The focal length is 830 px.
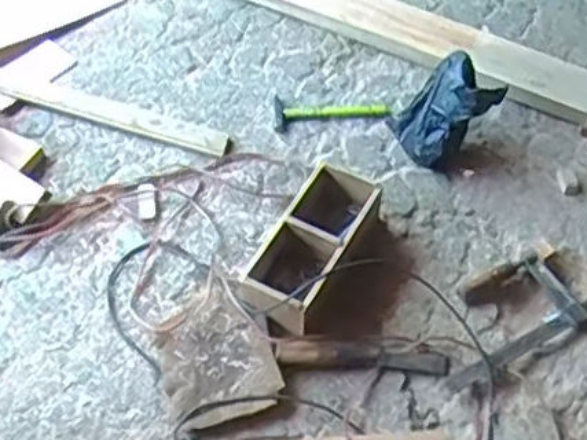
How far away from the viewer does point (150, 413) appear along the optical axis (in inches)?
51.71

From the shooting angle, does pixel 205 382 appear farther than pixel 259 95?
No

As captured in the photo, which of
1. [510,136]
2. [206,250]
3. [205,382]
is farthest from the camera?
[510,136]

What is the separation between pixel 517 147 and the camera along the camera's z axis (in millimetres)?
1632

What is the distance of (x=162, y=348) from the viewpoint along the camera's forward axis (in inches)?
53.79

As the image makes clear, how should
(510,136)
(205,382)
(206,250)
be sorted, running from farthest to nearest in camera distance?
(510,136)
(206,250)
(205,382)

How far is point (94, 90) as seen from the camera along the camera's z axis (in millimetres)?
1698

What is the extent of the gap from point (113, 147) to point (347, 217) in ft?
1.602

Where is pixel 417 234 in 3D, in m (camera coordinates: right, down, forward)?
(0.228, 0.027, 1.516)

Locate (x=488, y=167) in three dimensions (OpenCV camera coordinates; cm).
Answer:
(38.2, -10.4, 160.0)

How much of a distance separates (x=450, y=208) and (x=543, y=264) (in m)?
0.210

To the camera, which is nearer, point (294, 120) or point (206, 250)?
point (206, 250)

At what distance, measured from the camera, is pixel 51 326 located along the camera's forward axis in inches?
55.65

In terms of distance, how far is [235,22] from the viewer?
1807mm

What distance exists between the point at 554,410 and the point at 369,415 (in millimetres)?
300

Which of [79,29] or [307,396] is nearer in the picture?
[307,396]

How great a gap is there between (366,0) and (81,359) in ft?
3.086

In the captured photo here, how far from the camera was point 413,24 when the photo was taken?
1738 millimetres

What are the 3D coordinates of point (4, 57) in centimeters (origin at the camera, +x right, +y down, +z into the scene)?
(-58.9, -33.2, 171.0)

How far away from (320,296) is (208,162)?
0.401 meters

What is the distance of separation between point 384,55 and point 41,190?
75.5cm

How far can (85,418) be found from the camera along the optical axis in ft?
4.341

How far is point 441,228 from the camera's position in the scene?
4.992 ft
